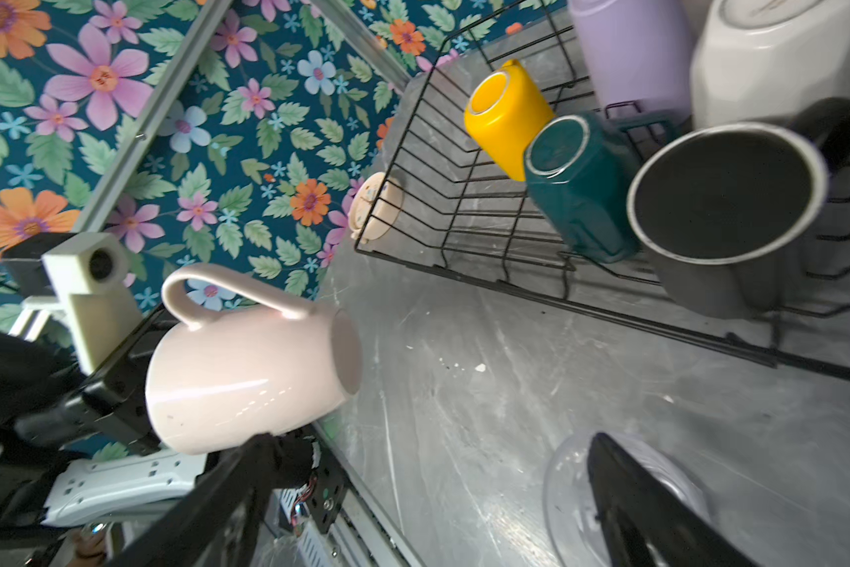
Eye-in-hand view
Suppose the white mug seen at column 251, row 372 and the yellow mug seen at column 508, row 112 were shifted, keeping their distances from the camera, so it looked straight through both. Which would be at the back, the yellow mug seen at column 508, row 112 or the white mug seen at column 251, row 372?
the yellow mug
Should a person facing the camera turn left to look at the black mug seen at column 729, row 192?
yes
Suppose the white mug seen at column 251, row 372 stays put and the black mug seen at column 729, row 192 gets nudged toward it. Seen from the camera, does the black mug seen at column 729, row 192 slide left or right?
left
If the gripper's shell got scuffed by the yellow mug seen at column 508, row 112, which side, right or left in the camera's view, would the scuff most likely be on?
right
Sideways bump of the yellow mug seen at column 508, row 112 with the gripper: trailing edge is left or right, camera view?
left
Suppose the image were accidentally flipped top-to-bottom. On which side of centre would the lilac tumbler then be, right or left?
right
